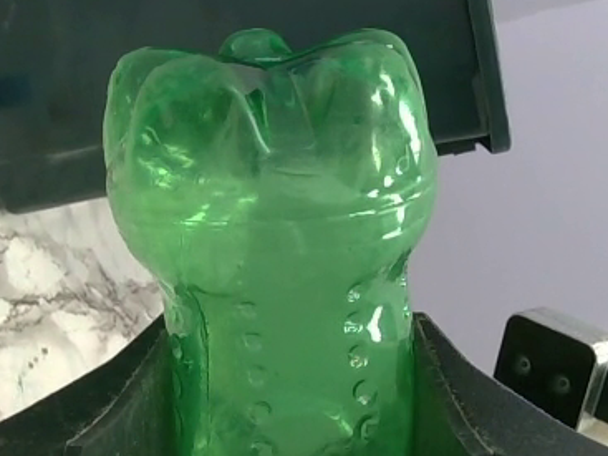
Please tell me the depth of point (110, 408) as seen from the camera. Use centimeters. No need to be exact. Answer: 9cm
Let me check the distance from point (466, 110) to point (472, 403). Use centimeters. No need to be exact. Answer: 30cm
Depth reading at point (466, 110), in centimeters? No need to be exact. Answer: 37cm
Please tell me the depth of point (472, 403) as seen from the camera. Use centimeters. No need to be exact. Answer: 9cm
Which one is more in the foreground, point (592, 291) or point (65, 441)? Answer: point (65, 441)
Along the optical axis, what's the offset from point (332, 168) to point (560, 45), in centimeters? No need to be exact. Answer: 76cm
